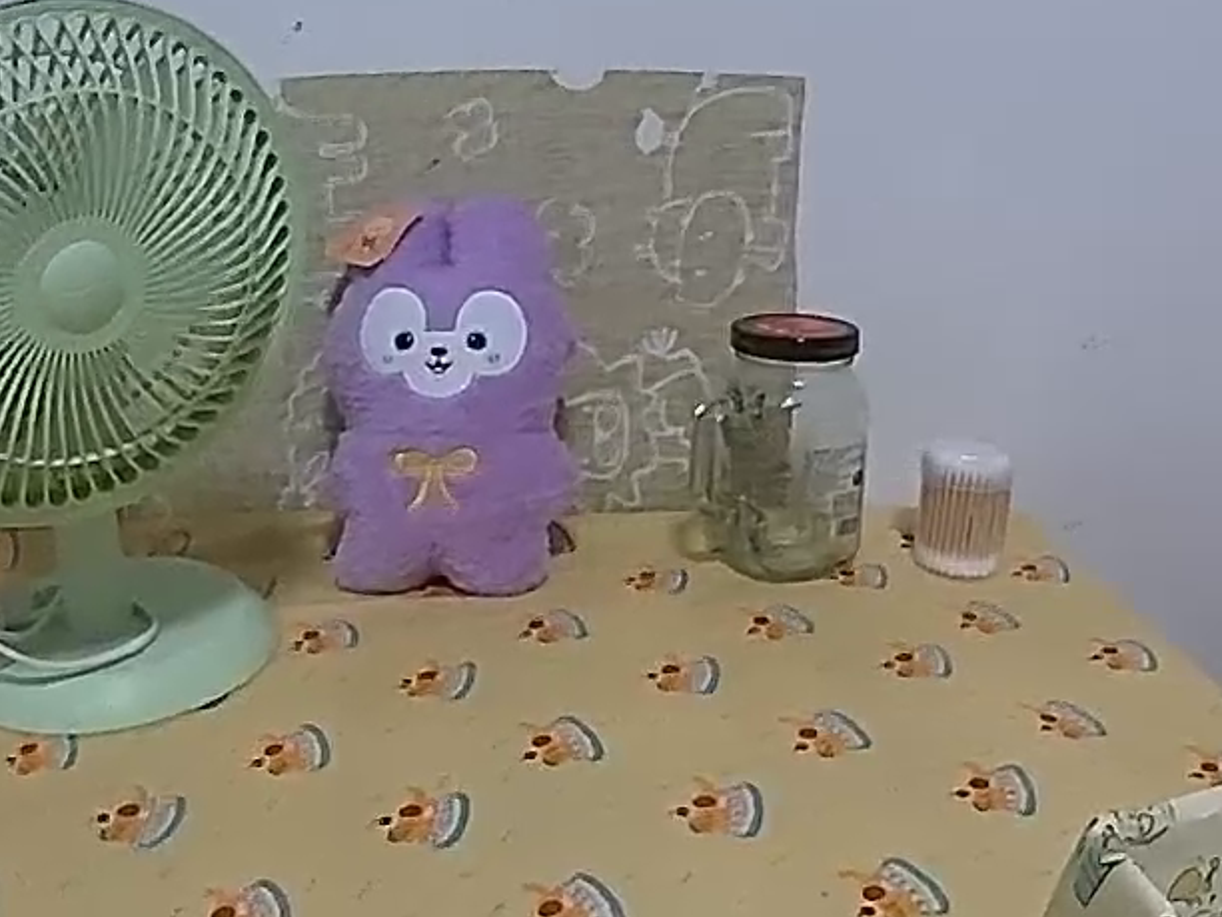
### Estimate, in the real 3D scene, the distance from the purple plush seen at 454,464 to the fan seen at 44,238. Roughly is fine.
28 centimeters

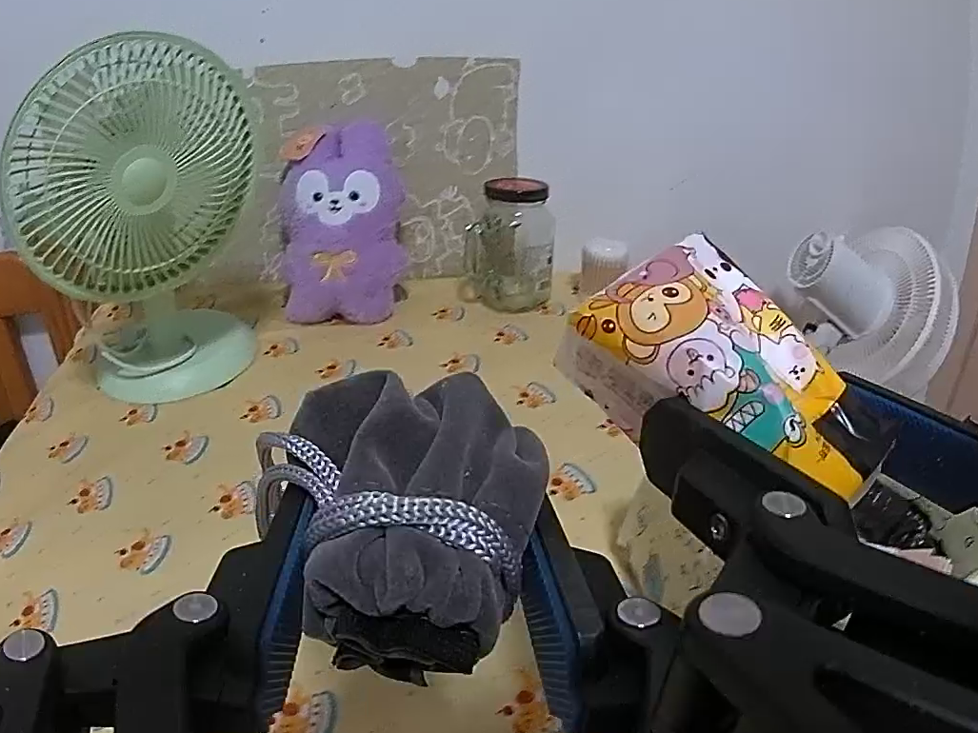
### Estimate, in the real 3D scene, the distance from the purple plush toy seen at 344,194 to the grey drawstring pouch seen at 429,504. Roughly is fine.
56 centimeters

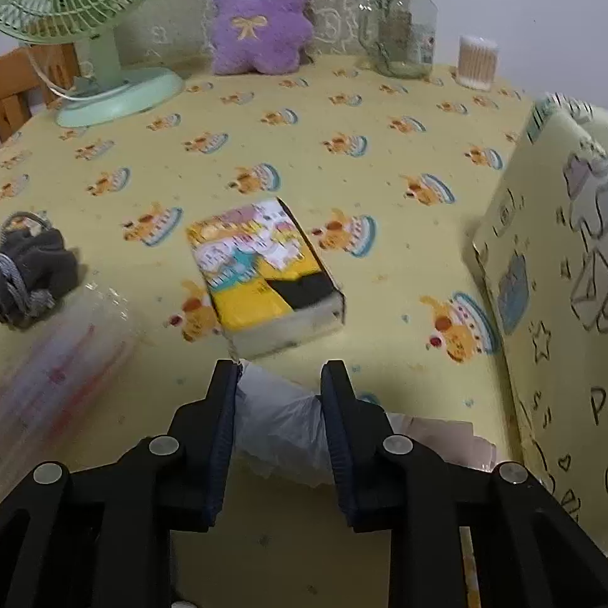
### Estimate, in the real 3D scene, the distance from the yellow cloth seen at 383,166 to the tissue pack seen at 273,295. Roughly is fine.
17 centimeters

